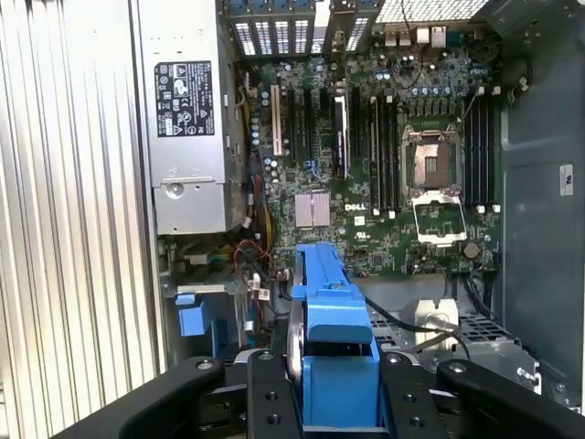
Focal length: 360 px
**Question:** Less than 30 centimetres from the camera: is that where pixel (145, 357) is? Yes or no?
**Answer:** no

**Question:** Roughly how far is pixel (377, 184) from the disk at pixel (330, 320) in the actual scene (centimeters)?
**Answer:** 39.2 centimetres

**Question:** Please report the distance between the lens and pixel (377, 184). [centimeters]
**Answer:** 47.2 centimetres

**Question:** Roughly how much farther back than the disk at pixel (330, 320) is pixel (339, 158) (centimeters)?
**Answer:** 30.2 centimetres

**Question:** Tell me the distance from the viewpoint to pixel (37, 47). [centimeters]
**Answer:** 47.2 centimetres

